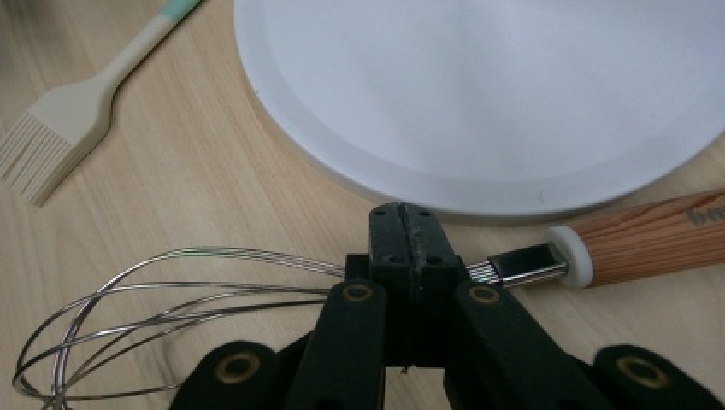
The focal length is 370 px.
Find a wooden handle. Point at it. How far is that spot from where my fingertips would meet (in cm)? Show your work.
Where the fingertips would meet: pixel (391, 226), depth ≈ 11.2 cm
Wooden handle: pixel (650, 245), depth ≈ 10.5 cm
Forward = object depth − fingertip depth = 10.5 − 11.2 = -0.7 cm
Right of the fingertips ≈ 7.4 cm
Down from the fingertips ≈ 0.5 cm
Distance = √(forward² + right² + down²) = √((-0.7)² + 7.4² + 0.5²) = 7.4 cm
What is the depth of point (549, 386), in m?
0.05
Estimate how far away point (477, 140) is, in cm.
13.0
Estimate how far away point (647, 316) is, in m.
0.12
